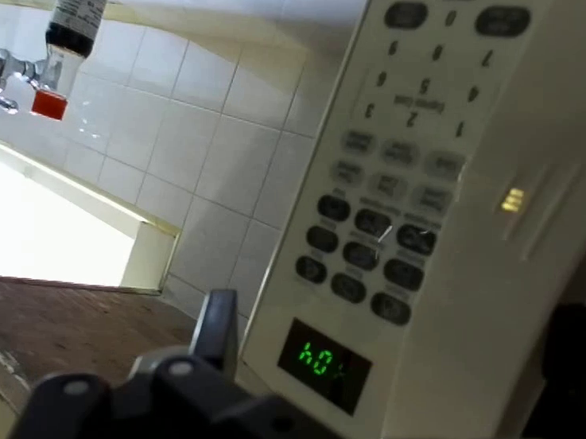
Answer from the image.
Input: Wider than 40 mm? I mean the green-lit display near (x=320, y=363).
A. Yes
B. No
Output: B.
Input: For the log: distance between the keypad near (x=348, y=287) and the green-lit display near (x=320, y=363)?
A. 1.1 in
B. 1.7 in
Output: A.
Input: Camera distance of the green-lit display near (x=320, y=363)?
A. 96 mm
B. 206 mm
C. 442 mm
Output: B.
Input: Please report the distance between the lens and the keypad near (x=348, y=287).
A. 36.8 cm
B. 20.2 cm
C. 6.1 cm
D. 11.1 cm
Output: B.
